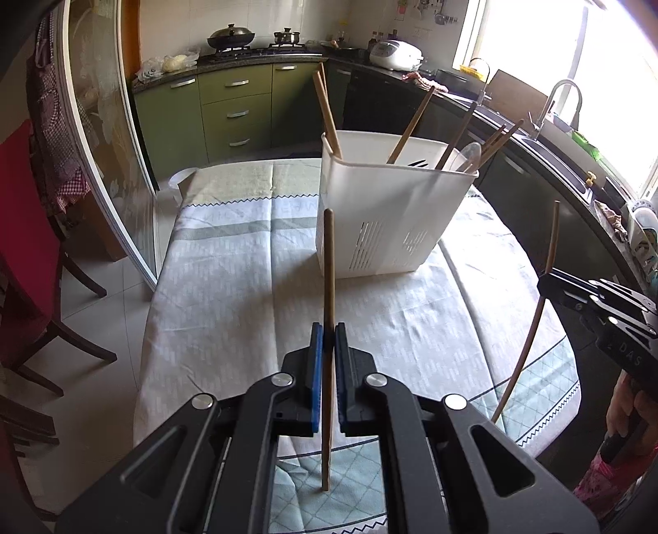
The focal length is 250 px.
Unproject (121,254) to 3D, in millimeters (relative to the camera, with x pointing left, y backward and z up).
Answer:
(1163, -1079, 87)

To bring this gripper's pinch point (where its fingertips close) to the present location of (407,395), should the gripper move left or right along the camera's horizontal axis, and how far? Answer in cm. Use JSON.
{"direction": "right", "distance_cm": 2.6}

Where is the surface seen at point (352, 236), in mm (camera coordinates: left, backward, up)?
(-24, -240, 32)

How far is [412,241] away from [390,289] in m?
0.069

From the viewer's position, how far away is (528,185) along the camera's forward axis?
0.654m

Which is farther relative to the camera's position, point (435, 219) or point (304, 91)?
point (304, 91)

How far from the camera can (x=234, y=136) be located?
4.828 ft

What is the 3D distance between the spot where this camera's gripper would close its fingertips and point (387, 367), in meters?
0.145

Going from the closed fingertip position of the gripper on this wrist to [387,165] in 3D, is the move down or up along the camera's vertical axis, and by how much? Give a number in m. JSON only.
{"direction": "up", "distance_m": 0.113}

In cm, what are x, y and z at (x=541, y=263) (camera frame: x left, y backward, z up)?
(-81.2, -70.1, 2.4)

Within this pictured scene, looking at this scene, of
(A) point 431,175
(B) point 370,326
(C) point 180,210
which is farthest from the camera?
(C) point 180,210

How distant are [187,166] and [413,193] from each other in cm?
174.4

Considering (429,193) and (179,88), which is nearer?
(429,193)

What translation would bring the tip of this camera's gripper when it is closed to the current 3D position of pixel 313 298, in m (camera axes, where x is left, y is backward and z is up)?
(0.015, -0.154, 0.003)

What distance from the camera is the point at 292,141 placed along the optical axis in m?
1.743

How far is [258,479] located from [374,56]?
175.6cm

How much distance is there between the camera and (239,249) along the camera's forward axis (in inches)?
12.38

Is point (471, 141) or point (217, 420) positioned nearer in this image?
point (217, 420)

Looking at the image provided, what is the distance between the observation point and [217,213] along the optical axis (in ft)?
1.151

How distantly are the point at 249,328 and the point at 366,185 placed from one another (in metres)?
0.182

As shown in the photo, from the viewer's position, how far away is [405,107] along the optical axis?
3.295 feet

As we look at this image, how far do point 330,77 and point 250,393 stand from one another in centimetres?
185.9

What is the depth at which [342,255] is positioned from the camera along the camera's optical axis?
10.32 inches

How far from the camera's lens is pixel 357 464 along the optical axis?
0.181 metres

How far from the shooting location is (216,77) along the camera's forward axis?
1.066 m

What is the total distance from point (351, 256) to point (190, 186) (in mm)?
324

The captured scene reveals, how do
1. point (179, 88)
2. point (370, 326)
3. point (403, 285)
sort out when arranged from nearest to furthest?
point (370, 326) < point (403, 285) < point (179, 88)
